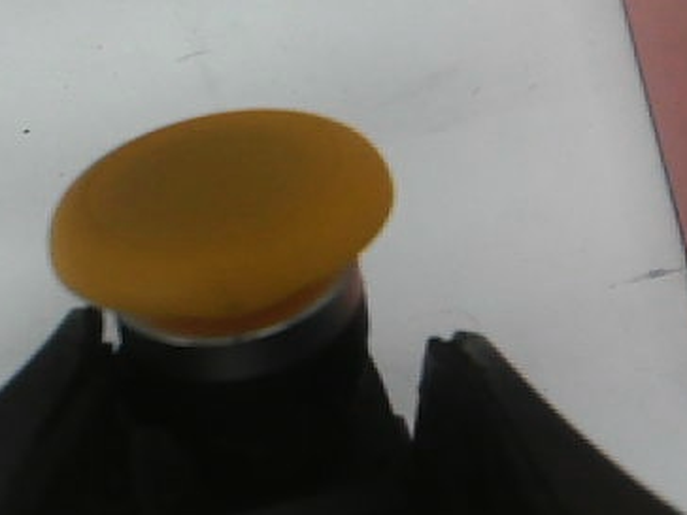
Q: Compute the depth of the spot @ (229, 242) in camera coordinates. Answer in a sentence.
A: It's roughly 10.2 centimetres from the lens.
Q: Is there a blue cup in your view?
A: No, there isn't.
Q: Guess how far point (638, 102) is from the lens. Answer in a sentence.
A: It's roughly 29.9 centimetres from the lens.
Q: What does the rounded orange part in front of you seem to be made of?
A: Rubber or plastic
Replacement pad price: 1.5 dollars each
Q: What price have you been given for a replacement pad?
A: 1.5 dollars each
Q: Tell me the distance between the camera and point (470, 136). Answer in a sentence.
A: The depth is 29.0 centimetres.
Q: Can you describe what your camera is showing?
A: A blurry orange, rounded cap sits on a dark cylindrical part above a pale, lightly marked surface, with dark shapes along the bottom and a reddish-pink strip at the upper right.
